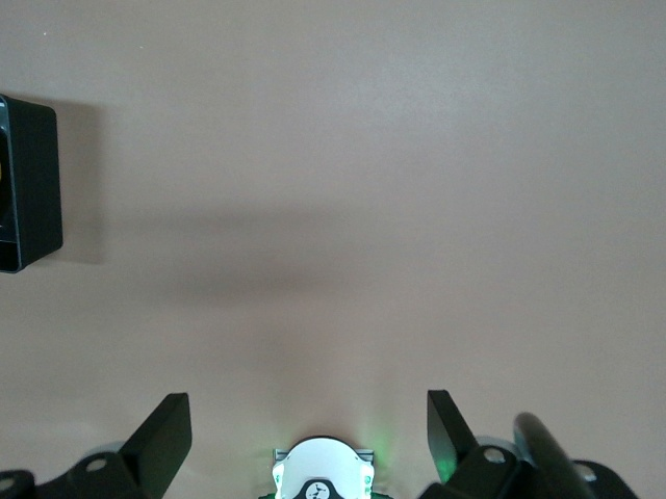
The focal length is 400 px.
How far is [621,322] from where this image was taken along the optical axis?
66.5 centimetres

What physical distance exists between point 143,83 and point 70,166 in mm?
176

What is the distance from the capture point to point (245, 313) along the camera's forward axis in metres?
0.679

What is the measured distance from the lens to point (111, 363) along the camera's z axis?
0.711 meters

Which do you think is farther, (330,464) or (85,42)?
(330,464)

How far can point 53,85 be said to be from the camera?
58.9cm

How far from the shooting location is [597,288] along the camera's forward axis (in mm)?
651

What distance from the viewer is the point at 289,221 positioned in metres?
0.635

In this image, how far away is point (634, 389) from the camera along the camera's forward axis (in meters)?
0.697

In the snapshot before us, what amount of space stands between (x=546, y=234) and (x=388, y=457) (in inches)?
19.31

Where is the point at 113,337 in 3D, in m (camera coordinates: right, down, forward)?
(-0.387, 0.151, 0.698)

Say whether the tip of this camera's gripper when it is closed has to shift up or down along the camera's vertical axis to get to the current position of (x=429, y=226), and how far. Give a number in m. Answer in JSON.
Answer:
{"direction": "up", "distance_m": 0.099}

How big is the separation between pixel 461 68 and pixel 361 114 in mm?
155

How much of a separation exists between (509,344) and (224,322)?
0.486m

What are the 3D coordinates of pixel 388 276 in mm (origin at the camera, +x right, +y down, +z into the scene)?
(86, 40, 655)

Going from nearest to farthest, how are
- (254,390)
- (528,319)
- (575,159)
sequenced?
(575,159)
(528,319)
(254,390)

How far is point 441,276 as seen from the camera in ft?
2.140

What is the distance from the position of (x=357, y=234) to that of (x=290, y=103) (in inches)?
8.68

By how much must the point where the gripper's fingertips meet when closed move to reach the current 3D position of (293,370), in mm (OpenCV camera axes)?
(-62, 150, 542)

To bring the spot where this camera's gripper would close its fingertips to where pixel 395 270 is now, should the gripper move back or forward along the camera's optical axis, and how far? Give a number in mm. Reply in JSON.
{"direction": "forward", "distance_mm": 488}

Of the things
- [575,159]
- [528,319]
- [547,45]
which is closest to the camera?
[547,45]

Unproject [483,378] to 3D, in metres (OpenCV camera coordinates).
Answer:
(0.258, 0.224, 0.700)

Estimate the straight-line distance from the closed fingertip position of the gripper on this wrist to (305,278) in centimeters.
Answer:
49.7

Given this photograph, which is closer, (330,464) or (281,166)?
(281,166)

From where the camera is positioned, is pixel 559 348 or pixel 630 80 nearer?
pixel 630 80

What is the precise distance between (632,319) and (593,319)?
63mm

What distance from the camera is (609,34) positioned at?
55.3cm
